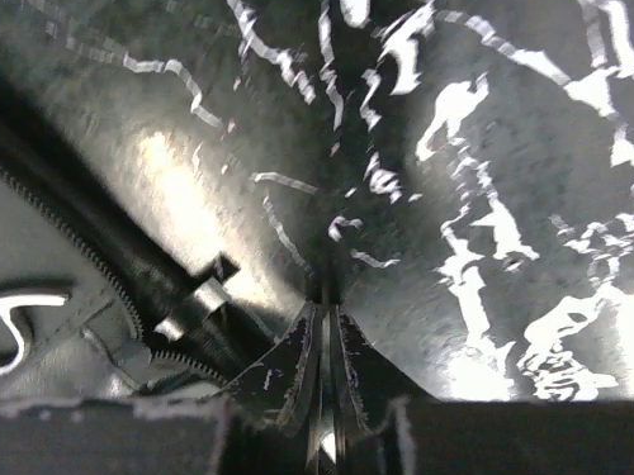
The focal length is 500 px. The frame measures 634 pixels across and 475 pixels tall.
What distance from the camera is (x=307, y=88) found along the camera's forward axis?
0.405 ft

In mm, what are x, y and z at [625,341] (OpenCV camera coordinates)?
(100, 34, 156)

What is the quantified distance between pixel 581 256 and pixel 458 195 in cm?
4.3

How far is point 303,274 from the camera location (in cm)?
14.7

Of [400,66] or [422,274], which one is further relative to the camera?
[422,274]

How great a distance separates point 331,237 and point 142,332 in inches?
2.49

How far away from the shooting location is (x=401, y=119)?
0.127 meters

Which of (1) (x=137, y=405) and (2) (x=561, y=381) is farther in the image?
(2) (x=561, y=381)

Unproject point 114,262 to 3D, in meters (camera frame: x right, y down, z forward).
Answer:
(-0.057, 0.007, 0.141)

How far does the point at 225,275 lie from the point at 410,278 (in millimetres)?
55

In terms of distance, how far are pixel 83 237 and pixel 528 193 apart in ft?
0.400

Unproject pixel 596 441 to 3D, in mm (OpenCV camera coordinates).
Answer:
(18, 13, 31)

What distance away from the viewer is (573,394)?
0.166m

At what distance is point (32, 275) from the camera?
0.142m

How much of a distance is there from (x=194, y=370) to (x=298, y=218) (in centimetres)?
5.7

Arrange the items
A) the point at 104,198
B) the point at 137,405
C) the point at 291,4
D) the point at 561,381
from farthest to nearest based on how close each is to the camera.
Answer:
the point at 561,381, the point at 104,198, the point at 291,4, the point at 137,405

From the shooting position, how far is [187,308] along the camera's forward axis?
14.8 cm

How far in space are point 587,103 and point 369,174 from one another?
5.8 cm

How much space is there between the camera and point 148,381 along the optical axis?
15.4 cm

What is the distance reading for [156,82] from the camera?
0.406 feet

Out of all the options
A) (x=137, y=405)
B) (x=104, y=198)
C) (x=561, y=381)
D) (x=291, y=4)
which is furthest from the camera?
(x=561, y=381)

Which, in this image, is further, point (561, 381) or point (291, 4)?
point (561, 381)

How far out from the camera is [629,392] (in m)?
0.165
